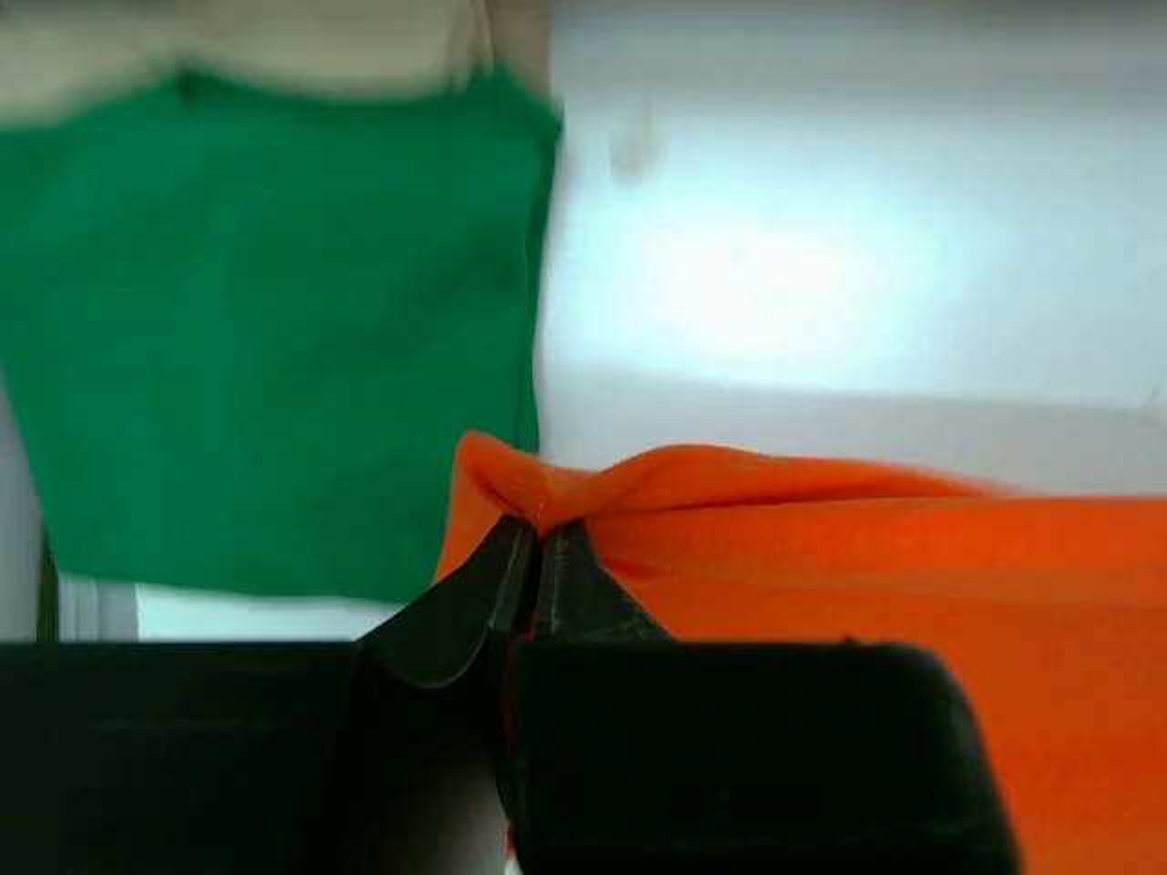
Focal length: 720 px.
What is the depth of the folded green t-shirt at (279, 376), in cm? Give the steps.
True span ~ 22.2 cm
Endpoints: (279, 92), (279, 595)
Span in pixels = 595 - 92 = 503 px
Depth = focal length * true span / span in pixels = 720 * 22.2 / 503 = 31.8 cm
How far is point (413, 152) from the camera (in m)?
0.30
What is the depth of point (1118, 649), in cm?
27.3
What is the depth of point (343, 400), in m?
0.32
